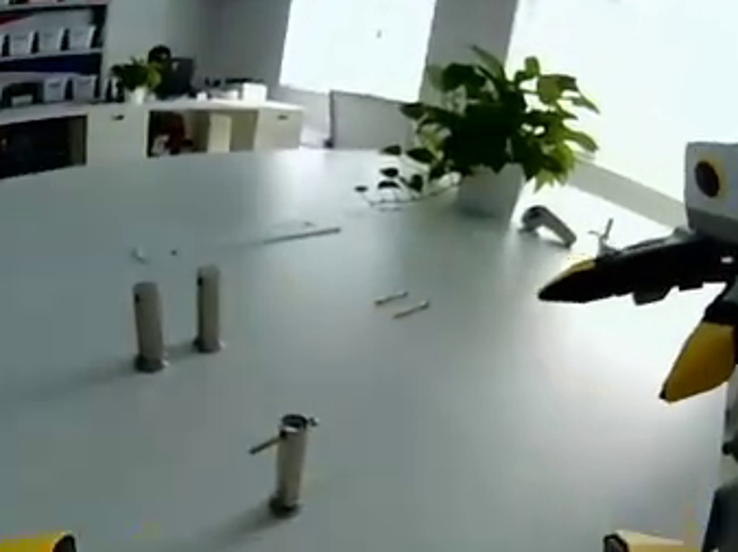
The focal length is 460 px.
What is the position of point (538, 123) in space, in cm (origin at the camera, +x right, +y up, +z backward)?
(33.4, 30.8, -83.9)

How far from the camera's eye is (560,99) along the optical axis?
869 mm

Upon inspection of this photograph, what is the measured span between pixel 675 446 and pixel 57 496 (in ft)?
1.59

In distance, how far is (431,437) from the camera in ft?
1.00

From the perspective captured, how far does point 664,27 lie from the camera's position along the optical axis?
182.4 cm

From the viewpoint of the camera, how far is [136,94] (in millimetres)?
2747

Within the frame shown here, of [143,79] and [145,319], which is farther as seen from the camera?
[143,79]

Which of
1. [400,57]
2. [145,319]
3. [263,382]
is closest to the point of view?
[145,319]

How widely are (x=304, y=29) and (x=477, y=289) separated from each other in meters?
4.01

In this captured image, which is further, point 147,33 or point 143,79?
point 147,33

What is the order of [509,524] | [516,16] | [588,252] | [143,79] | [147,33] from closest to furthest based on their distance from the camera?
[509,524], [588,252], [516,16], [143,79], [147,33]

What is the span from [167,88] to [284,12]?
1545 millimetres

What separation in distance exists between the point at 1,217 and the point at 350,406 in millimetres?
624

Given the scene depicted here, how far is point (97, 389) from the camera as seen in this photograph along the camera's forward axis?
0.28 meters

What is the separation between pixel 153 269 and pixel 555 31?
2666mm

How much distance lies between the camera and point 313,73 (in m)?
3.80

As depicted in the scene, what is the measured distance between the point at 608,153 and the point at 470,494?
2469 millimetres

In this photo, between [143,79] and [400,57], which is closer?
[143,79]

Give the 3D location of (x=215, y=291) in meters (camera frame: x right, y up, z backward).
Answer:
(-0.113, -0.010, -0.330)

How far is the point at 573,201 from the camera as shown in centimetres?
151.3

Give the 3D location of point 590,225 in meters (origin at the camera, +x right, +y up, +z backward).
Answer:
(0.611, 0.153, -1.175)

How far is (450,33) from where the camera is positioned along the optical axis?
2.69 metres

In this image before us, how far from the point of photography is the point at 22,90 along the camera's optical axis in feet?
11.18
